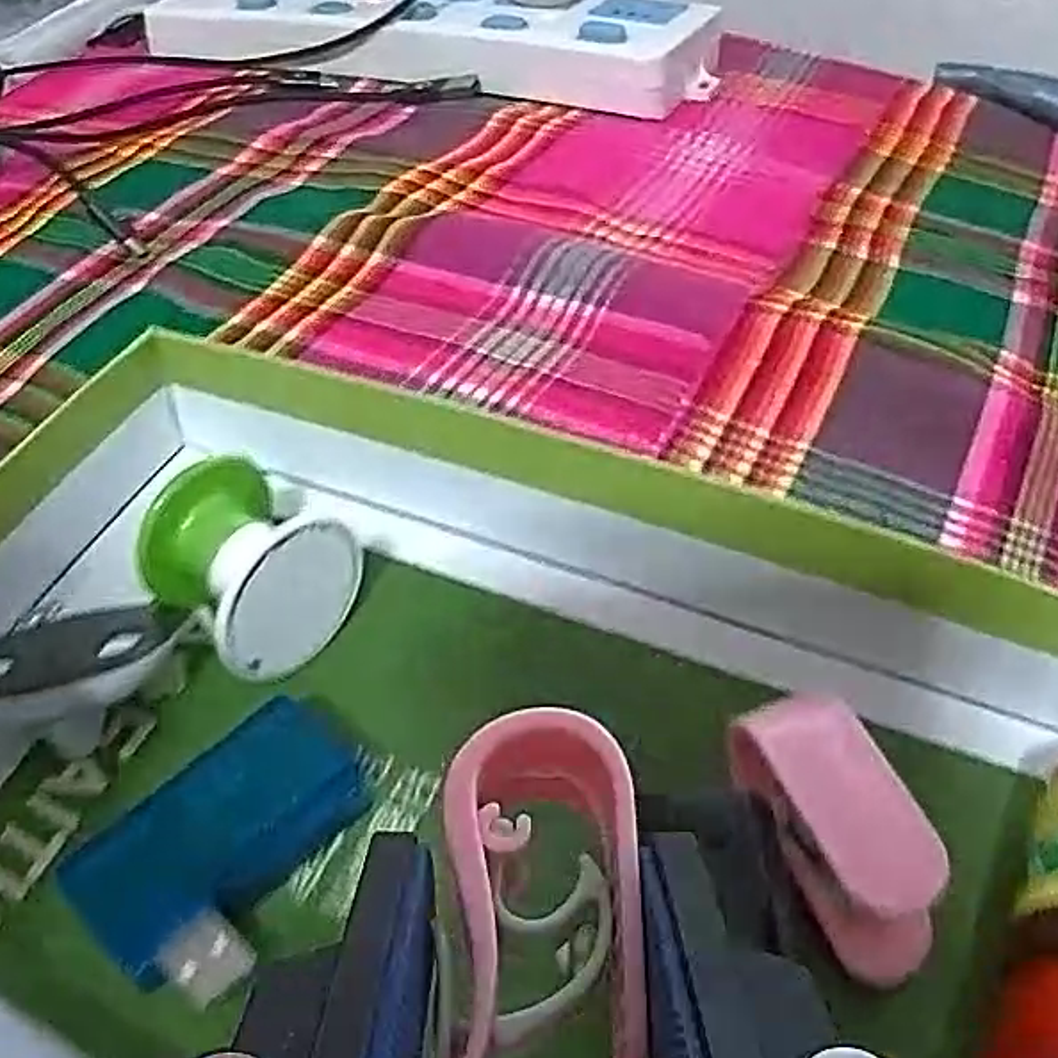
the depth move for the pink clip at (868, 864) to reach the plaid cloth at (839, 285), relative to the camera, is farther
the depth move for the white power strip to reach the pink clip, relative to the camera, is closer
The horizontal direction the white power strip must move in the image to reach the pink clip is right.
